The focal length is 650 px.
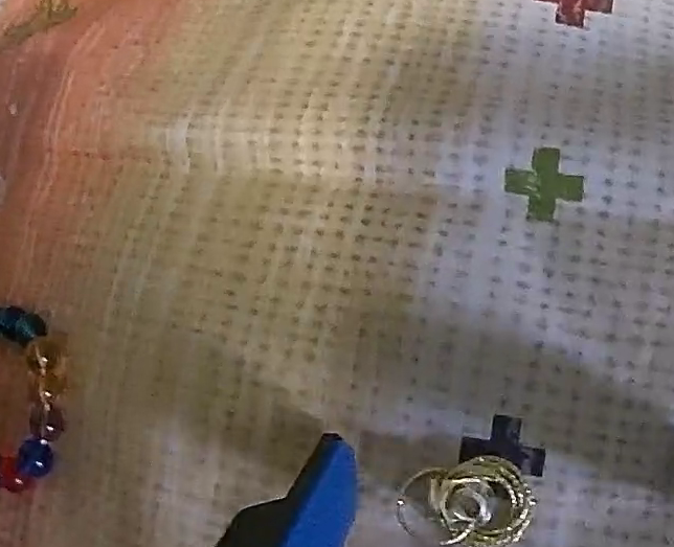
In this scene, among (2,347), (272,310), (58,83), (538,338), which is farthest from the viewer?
(58,83)

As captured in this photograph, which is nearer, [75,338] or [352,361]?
[352,361]

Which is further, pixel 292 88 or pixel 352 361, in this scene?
pixel 292 88

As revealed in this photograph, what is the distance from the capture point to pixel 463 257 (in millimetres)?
132

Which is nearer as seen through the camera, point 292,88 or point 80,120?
point 292,88

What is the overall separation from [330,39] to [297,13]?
0.02 m

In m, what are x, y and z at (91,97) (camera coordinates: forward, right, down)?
(0.187, -0.080, -0.053)

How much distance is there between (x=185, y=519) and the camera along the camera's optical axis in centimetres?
13.2

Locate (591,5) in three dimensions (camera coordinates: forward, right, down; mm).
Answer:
(145, 61, -70)

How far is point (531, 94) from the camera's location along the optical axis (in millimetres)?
140

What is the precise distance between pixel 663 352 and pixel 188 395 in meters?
0.10

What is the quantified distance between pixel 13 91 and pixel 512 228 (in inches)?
7.09

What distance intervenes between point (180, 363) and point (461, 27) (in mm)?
106

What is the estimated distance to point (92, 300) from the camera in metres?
0.16

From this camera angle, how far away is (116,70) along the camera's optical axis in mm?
187

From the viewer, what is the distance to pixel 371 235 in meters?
0.14

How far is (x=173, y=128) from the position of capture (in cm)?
17.0

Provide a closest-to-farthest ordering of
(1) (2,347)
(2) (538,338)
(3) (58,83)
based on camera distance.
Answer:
1. (2) (538,338)
2. (1) (2,347)
3. (3) (58,83)

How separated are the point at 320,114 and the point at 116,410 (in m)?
0.09

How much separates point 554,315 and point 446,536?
4.9 cm

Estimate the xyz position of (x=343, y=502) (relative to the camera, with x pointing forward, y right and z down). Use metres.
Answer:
(0.110, 0.000, 0.040)

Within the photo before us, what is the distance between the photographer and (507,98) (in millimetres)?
142

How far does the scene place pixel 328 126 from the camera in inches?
6.02
